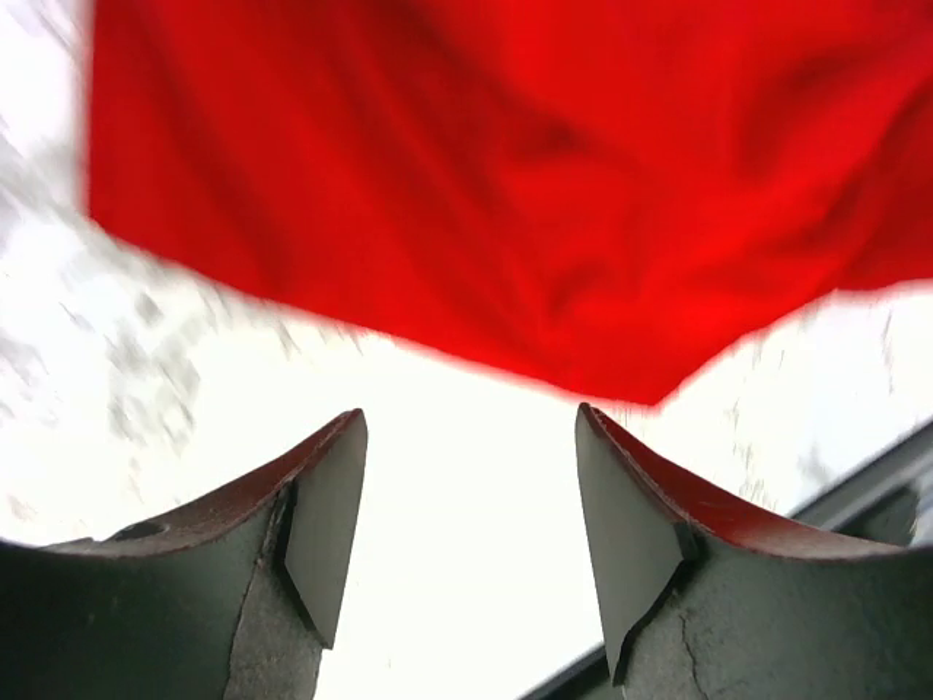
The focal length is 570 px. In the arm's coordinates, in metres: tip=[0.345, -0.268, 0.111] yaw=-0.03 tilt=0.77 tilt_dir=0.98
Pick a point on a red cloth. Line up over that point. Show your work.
Red cloth: at (564, 193)
Where the gripper would land: (359, 346)
Error right in the picture ~ 0.096 m
Error up in the picture ~ 0.062 m
Picture right, in the arm's axes = (cos(yaw), sin(yaw)) = (cos(-0.03), sin(-0.03)) = (1.000, -0.030)
Picture up, in the arm's axes = (-sin(yaw), cos(yaw)) = (0.030, 1.000)
Move = error right * picture right + error up * picture up = 0.096 * (1.000, -0.030) + 0.062 * (0.030, 1.000) = (0.098, 0.059) m
Target = tip + move = (0.345, -0.268) + (0.098, 0.059) = (0.443, -0.209) m
Distance to move = sqrt(0.098**2 + 0.059**2) = 0.114 m
Lined up before moving (within 0.02 m)? 0.114 >= 0.02, so no
